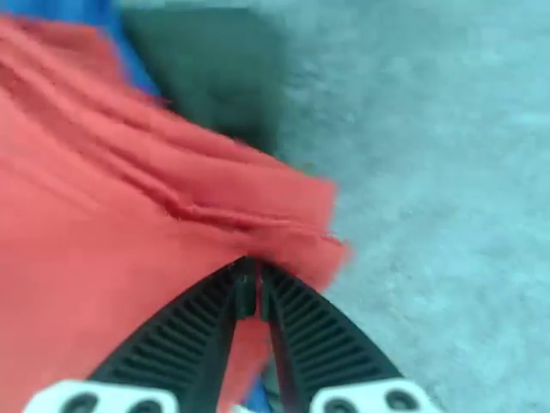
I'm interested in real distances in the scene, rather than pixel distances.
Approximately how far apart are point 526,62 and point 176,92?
145mm

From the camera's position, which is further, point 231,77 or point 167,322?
point 231,77

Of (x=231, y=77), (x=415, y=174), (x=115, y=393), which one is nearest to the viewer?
(x=115, y=393)

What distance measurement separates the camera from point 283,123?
0.16 meters

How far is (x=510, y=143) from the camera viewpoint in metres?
0.17

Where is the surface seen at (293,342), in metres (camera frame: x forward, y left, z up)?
(0.093, -0.002, -0.032)

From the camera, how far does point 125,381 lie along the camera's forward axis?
0.261 ft

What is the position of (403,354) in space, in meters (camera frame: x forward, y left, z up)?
(0.188, -0.058, -0.072)

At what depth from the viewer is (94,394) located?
0.235 feet

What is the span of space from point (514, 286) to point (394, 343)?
2.55 inches

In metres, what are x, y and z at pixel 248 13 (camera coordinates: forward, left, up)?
(0.144, 0.013, 0.071)

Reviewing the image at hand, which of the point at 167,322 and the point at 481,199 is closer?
the point at 167,322

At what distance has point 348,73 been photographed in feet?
0.51

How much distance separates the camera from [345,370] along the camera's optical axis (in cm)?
8.5

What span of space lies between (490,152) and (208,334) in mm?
144

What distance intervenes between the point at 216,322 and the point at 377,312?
104 mm

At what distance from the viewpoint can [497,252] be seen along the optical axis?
184mm

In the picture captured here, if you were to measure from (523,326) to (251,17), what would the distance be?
193 mm

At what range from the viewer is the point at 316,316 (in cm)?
10.3

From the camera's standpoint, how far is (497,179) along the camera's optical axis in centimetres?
17.5

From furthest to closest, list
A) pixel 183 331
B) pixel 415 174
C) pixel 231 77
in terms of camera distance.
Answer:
1. pixel 415 174
2. pixel 231 77
3. pixel 183 331

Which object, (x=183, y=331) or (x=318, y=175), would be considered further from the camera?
(x=318, y=175)

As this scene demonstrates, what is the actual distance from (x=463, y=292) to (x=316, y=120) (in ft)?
0.36
